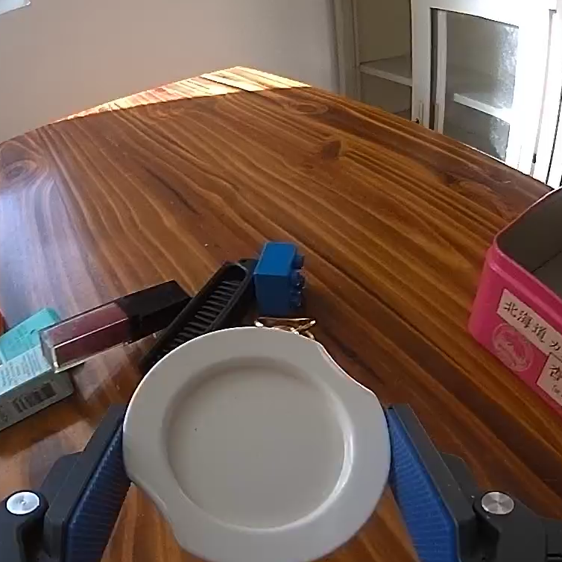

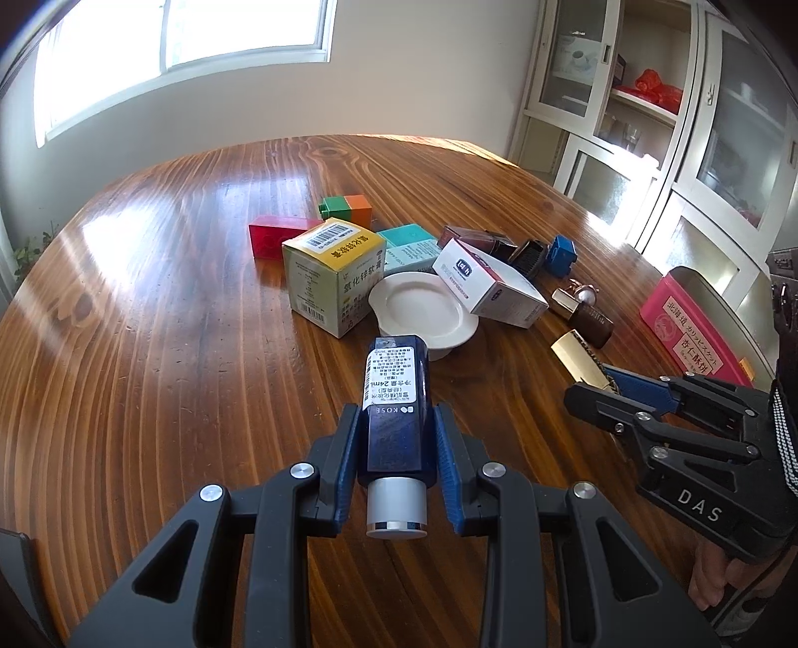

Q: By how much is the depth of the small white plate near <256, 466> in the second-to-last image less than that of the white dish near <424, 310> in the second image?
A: 78 mm
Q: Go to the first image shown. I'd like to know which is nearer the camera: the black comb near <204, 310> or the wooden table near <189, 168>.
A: the black comb
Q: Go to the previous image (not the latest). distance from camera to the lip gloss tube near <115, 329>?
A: 240 mm
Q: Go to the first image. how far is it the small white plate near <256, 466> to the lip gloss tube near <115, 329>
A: 157 mm
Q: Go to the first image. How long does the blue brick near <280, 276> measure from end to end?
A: 45 mm
